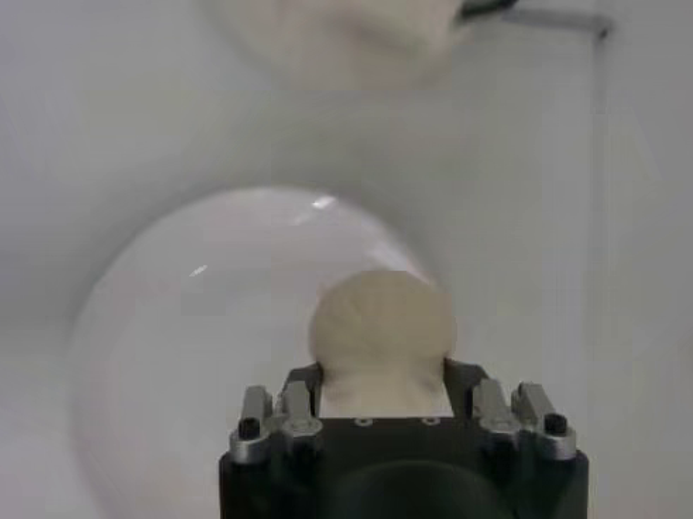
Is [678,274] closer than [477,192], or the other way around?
[477,192]

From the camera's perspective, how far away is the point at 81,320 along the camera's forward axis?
0.338 meters

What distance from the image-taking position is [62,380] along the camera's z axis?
0.353 metres

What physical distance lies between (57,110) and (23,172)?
5.4 cm

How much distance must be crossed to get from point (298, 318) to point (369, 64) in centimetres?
24.7

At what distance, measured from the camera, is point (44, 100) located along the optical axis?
0.360 meters

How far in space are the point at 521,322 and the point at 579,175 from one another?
0.183 metres

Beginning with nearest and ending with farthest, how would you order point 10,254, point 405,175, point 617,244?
1. point 10,254
2. point 405,175
3. point 617,244

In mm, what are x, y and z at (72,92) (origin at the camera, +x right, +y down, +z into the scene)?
(-211, -129, 366)

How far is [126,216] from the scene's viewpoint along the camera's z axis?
1.223 feet

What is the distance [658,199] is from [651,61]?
17.2 centimetres

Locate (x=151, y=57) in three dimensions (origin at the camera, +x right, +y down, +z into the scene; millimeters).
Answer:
(-158, -164, 385)

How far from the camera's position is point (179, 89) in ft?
1.280

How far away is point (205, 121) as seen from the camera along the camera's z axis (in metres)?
0.395

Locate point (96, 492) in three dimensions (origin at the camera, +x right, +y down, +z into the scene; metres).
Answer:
(-0.184, 0.172, 0.344)

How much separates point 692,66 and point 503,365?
0.468 meters

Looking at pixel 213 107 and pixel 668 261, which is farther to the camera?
pixel 668 261

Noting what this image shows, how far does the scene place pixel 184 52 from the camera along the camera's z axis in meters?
0.393

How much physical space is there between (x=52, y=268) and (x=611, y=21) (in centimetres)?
63.8

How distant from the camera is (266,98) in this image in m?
0.412

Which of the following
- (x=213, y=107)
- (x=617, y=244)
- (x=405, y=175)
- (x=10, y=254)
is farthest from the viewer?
(x=617, y=244)

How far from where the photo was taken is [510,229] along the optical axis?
0.485m

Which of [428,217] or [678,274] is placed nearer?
[428,217]
